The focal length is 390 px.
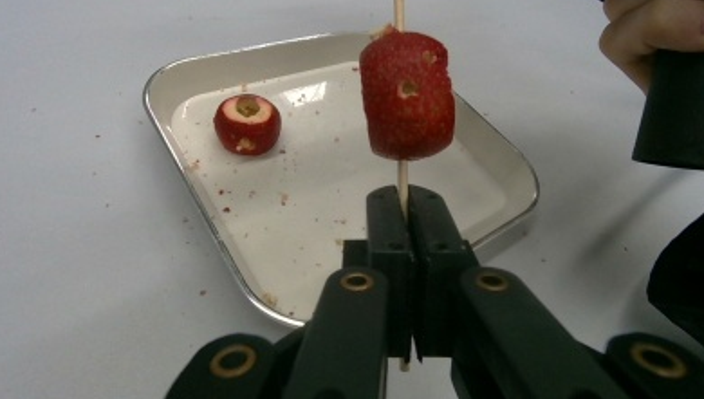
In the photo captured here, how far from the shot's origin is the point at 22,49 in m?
0.201

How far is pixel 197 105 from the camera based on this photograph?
0.646 feet

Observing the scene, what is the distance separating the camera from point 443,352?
7.7 centimetres

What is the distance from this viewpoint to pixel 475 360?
0.216ft

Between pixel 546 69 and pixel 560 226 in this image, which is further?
pixel 546 69

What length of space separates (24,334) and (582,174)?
26.8 cm

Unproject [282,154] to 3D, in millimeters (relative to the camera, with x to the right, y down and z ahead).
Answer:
(-33, -21, 187)

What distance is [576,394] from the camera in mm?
46

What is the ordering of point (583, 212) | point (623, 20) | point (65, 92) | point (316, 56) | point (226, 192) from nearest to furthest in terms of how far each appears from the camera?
point (623, 20) < point (226, 192) < point (65, 92) < point (583, 212) < point (316, 56)

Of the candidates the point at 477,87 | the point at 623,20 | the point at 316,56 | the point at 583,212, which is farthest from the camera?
the point at 477,87

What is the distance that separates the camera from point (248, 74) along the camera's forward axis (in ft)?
0.695

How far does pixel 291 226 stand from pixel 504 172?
0.115 metres

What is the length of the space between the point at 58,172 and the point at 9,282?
0.160 feet

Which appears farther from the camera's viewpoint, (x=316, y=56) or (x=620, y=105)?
(x=620, y=105)

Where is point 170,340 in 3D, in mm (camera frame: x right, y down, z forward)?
(-60, 47, 132)

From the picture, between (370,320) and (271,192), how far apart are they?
0.395 ft

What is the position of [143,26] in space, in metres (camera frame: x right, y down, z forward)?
(-0.123, -0.102, 0.232)

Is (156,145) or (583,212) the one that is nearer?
(156,145)

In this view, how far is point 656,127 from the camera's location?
118mm

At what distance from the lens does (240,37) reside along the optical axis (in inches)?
9.59

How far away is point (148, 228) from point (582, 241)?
0.201m

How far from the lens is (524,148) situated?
23.3 centimetres

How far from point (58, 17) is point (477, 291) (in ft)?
0.886
